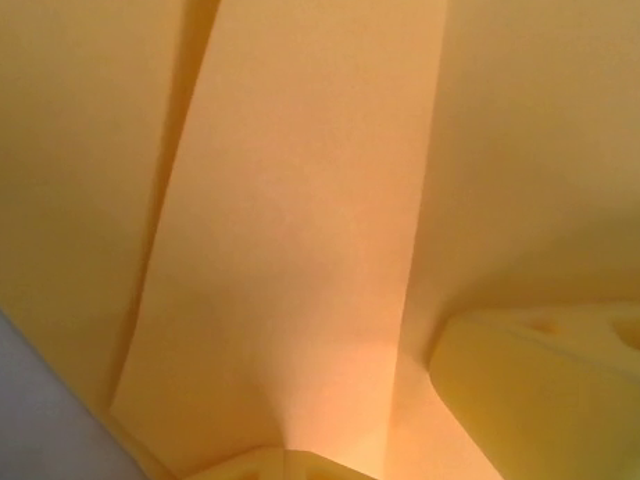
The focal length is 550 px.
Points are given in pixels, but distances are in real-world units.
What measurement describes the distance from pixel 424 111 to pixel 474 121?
0.01 meters

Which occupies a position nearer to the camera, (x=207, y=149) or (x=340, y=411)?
(x=207, y=149)

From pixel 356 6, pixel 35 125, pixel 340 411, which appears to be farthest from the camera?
pixel 340 411

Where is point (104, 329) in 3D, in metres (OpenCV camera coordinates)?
(-0.027, 0.011, 0.066)

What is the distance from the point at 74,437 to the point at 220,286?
0.03m

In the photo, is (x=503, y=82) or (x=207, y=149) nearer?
(x=207, y=149)

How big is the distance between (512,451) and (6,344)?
6.8cm

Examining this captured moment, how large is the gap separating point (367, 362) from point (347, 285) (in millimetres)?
17

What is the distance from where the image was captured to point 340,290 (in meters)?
0.09

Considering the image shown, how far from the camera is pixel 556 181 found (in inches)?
4.39

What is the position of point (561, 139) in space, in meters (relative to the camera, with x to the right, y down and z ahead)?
(0.047, -0.020, 0.112)

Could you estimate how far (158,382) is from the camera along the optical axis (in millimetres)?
72

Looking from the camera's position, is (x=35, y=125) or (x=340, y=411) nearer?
(x=35, y=125)

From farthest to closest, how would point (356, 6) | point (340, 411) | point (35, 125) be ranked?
point (340, 411) → point (356, 6) → point (35, 125)

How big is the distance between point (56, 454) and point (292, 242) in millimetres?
43

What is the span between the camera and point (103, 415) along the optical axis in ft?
0.23

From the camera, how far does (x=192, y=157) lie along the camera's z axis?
0.214 ft

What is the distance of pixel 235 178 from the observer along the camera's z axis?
7.0 centimetres

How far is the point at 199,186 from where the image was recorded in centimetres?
6.7

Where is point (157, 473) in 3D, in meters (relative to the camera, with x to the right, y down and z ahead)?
(-0.025, 0.035, 0.079)

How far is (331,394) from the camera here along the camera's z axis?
0.308 feet

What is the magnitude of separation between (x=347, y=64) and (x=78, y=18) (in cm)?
3.6

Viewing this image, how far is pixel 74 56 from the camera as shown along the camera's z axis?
2.10 inches
